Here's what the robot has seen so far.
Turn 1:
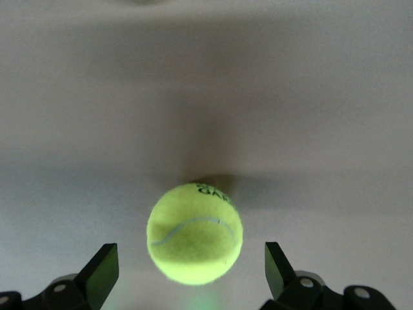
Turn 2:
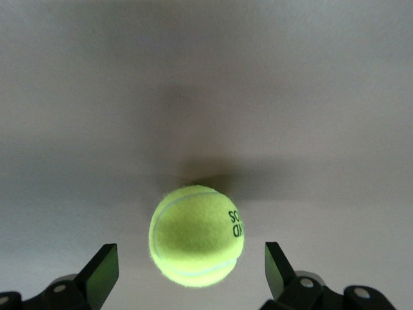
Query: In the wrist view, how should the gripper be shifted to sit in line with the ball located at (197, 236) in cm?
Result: right by 0.4 cm and up by 1.3 cm
